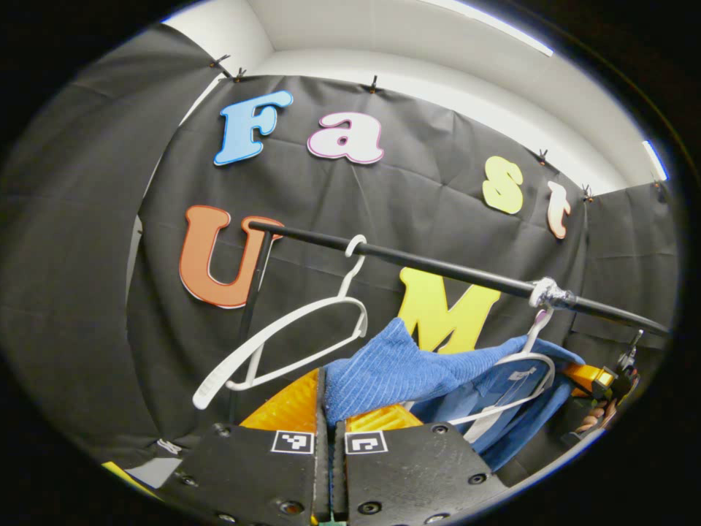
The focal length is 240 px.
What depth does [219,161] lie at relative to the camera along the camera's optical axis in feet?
1.763

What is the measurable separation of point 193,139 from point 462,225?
87.2cm

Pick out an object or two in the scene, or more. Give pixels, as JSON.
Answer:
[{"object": "blue ribbed knit garment", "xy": [393, 370]}]

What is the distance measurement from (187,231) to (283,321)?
0.537 meters

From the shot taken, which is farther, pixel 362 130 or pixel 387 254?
pixel 362 130

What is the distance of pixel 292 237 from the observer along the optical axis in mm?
331

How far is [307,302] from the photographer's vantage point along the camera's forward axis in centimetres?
55.9

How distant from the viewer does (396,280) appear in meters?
0.573

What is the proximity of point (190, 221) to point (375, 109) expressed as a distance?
688mm

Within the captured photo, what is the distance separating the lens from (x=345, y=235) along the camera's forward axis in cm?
57.4

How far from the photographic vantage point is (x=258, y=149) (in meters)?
0.549

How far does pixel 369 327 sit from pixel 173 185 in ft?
2.389

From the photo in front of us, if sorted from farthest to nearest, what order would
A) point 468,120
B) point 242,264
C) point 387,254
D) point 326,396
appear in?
point 468,120, point 242,264, point 387,254, point 326,396

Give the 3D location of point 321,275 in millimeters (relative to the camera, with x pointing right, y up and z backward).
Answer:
(-70, -35, -559)

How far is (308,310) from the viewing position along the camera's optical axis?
0.210m

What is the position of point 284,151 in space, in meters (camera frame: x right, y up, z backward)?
(-0.177, 0.353, -0.561)

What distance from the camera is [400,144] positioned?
59.8 centimetres

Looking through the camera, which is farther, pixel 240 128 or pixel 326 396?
pixel 240 128
